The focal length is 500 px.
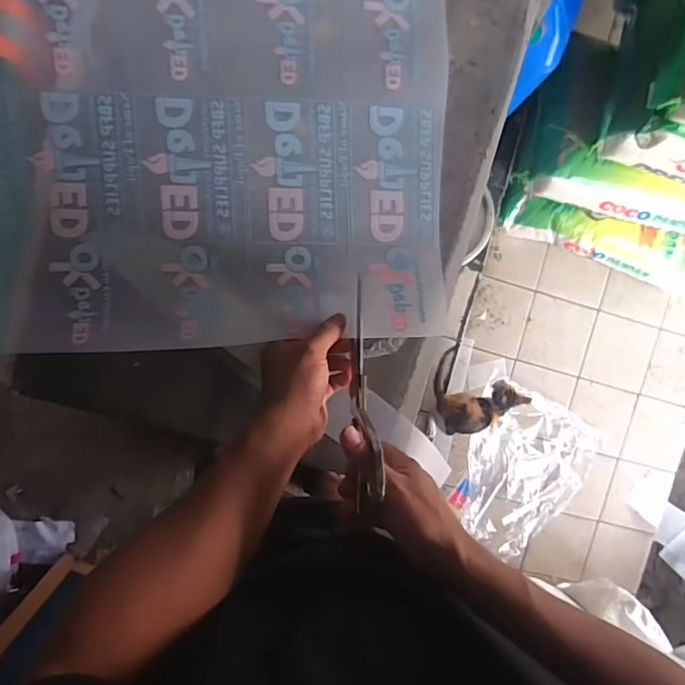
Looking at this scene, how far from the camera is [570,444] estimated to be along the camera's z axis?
147.1 cm

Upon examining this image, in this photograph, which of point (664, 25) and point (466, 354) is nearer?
point (664, 25)

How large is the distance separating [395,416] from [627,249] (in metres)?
1.16

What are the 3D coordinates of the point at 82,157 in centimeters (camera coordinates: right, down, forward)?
(-23.7, -16.6, 48.9)

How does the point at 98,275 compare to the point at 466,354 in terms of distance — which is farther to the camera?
the point at 466,354

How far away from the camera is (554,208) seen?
4.350 ft

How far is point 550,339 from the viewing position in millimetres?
1499

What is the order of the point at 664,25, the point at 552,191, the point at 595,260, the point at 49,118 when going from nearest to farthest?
the point at 49,118 < the point at 664,25 < the point at 552,191 < the point at 595,260

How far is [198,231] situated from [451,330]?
37.56 inches

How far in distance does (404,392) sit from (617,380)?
1.28m

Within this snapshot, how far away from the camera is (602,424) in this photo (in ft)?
4.99

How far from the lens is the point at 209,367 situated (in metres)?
0.50

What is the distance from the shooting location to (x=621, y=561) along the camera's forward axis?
151.4cm

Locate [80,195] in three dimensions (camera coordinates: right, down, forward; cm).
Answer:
(-24.1, -13.2, 49.0)

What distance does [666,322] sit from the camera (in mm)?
1535

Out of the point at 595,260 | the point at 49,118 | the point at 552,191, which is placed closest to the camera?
the point at 49,118

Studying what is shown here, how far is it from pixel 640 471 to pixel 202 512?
1.61 meters

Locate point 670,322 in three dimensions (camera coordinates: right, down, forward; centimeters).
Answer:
(102.5, -5.4, 153.7)

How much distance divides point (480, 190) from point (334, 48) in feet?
0.63

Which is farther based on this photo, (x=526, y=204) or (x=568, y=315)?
(x=568, y=315)

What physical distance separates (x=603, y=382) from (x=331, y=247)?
133.0 cm

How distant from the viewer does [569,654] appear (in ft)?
1.00

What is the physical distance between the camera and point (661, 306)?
1.52 metres
